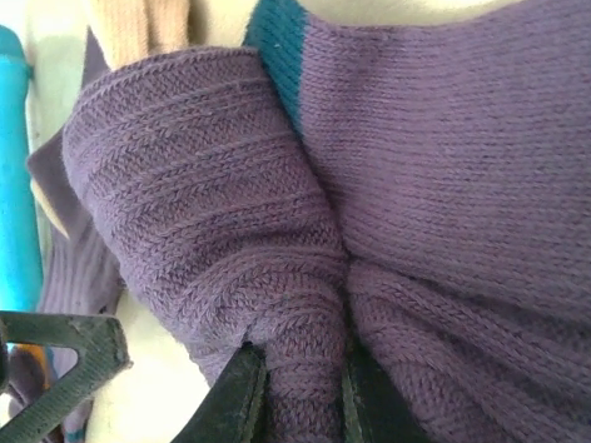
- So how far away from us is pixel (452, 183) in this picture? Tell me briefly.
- 8.1 cm, roughly.
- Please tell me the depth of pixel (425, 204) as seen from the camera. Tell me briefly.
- It's 8.5 cm away.
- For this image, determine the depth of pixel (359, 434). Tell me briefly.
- Pixel (359, 434) sits about 6.5 cm away.
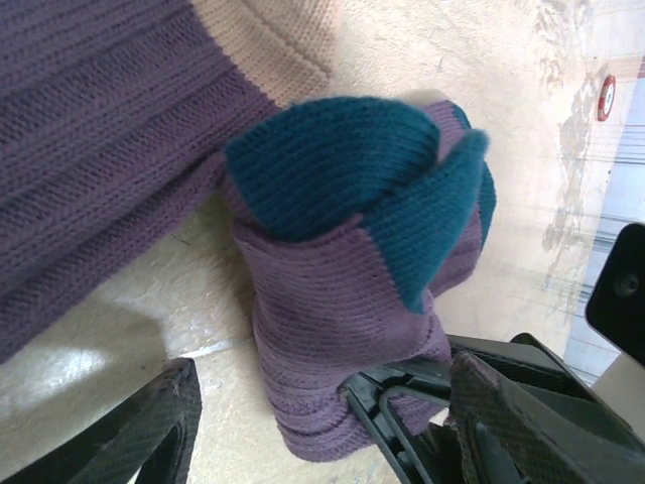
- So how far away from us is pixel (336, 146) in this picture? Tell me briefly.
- 7.4 cm, roughly.
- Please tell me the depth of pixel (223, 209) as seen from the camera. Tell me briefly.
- It's 10.3 cm away.
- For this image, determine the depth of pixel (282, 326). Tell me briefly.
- Pixel (282, 326) sits about 9.6 cm away.
